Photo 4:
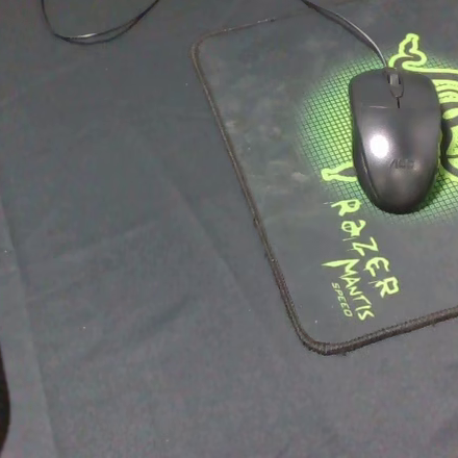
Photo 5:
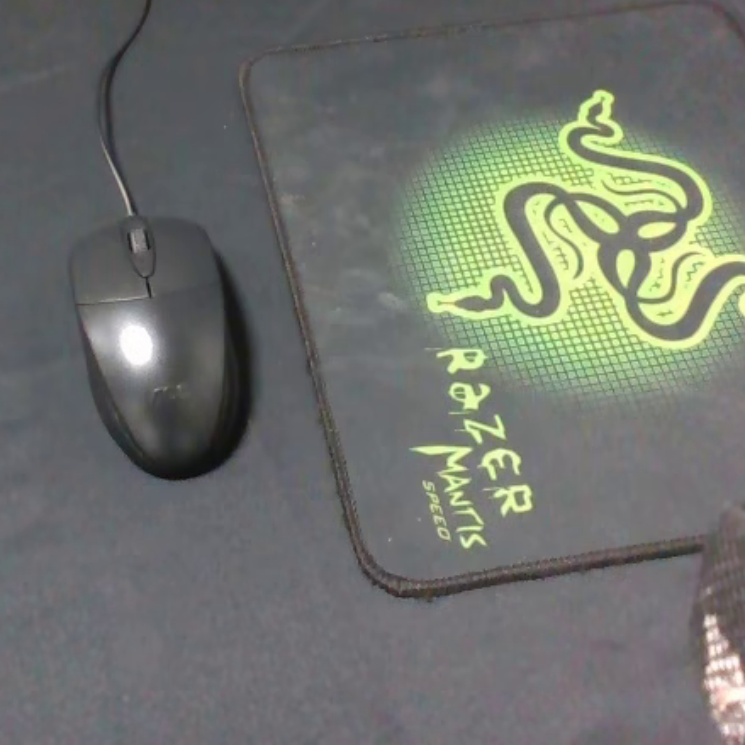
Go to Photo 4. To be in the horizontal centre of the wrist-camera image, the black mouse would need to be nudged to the left.
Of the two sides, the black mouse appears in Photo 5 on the left.
